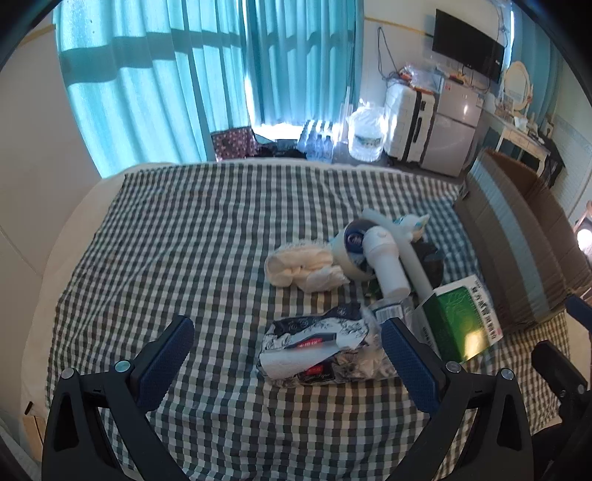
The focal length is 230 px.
Q1. what is distance of point (222,273) to the camera
Measure in mm. Reply in plain English.
A1. I'd say 310 mm.

Q2. I'd like to know the distance between point (222,273) and point (153,141). Measure in mm. Reply in plain English.
A2. approx 800 mm

Q3. So how far away from us is point (122,200) in this picture (mm)? Reply in plain English.
A3. 409 mm.

Q4. Depth reading at point (454,154) (mm)? Reply in plain English.
A4. I'd estimate 1308 mm.

